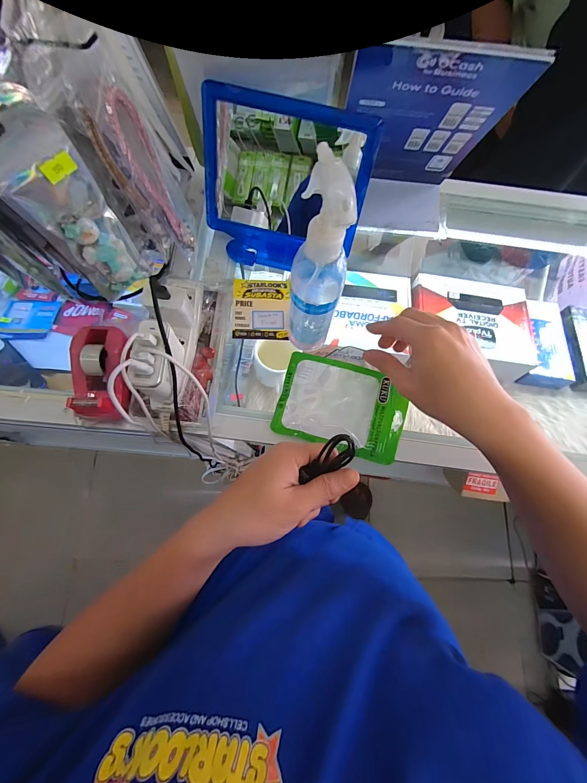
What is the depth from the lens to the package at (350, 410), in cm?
37.1
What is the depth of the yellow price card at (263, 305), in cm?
40.2
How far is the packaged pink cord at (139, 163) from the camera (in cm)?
30.6
